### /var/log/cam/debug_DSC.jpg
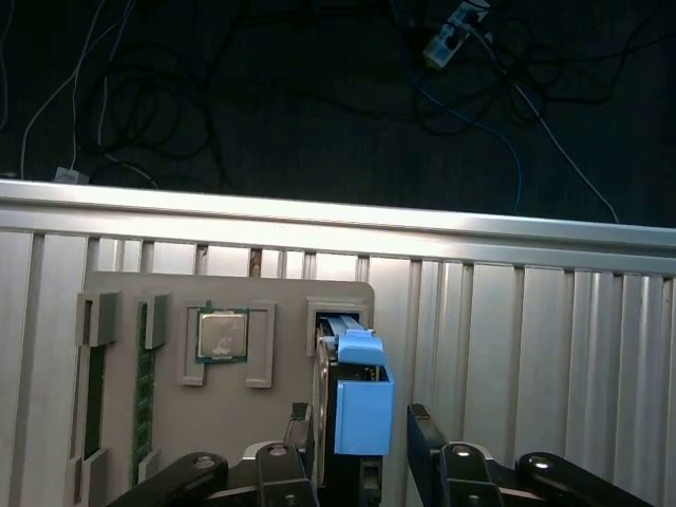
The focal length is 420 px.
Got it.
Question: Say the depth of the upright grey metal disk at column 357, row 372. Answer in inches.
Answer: 6.1in

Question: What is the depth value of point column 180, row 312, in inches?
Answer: 11.5in

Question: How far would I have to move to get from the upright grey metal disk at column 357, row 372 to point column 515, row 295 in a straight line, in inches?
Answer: 8.2in

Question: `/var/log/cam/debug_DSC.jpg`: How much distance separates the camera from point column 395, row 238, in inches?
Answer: 12.4in

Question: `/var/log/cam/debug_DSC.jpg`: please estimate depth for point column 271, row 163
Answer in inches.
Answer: 45.2in

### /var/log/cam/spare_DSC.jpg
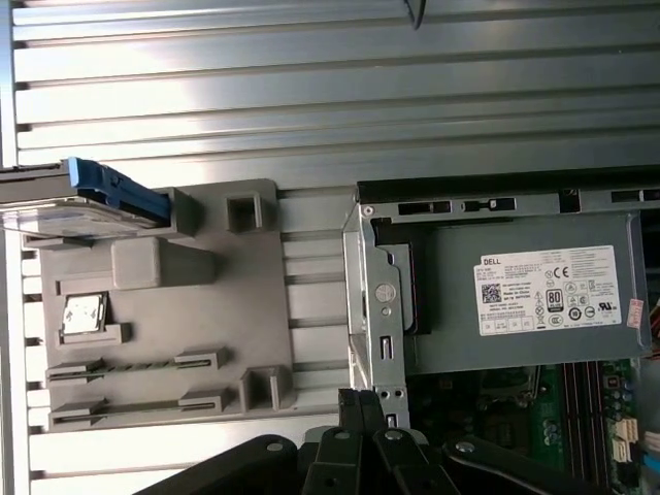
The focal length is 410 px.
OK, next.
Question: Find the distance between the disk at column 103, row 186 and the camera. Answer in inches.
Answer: 9.0in

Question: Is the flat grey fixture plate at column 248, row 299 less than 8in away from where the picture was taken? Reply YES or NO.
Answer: NO

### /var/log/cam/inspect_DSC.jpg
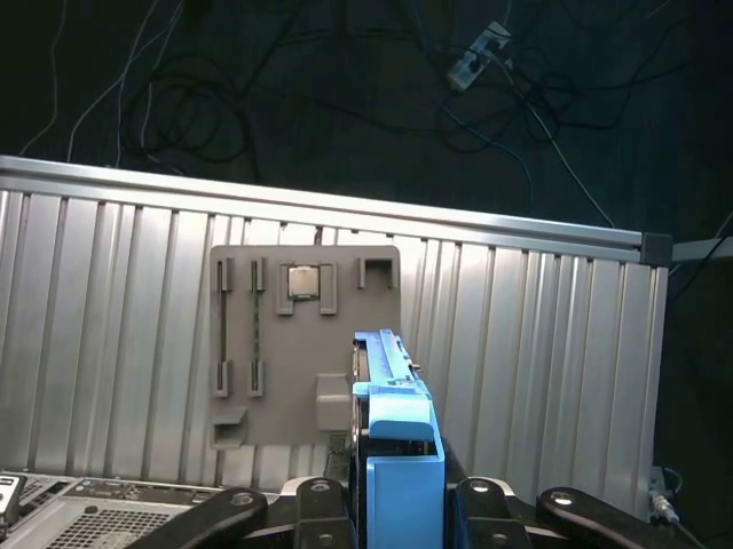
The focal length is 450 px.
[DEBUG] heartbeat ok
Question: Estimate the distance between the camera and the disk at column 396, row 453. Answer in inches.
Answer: 4.9in

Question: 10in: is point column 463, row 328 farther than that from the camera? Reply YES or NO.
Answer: YES

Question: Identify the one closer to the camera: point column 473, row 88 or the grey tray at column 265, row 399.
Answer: the grey tray at column 265, row 399

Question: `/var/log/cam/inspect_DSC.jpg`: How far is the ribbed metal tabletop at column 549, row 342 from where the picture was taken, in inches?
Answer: 20.7in

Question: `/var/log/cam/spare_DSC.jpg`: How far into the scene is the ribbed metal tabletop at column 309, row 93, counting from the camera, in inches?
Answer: 15.1in

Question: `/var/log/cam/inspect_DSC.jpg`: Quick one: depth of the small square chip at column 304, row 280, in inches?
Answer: 19.3in

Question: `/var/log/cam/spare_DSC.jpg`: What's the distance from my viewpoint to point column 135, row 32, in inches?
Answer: 15.1in

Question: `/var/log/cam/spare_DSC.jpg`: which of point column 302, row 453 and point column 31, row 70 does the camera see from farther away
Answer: point column 31, row 70

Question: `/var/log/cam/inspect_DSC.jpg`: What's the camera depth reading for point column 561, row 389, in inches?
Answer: 20.6in

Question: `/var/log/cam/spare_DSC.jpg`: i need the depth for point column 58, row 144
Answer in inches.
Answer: 14.9in

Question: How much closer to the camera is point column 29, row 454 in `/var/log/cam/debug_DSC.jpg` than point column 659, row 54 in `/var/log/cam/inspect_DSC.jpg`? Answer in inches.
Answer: 44.1in

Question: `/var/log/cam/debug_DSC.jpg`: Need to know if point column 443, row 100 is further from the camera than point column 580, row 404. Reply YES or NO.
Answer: YES

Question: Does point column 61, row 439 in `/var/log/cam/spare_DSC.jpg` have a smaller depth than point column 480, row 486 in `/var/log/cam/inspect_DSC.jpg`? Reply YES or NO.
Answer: NO

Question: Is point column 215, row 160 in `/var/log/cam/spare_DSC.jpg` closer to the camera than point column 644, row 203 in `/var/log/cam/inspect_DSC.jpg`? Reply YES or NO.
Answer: YES

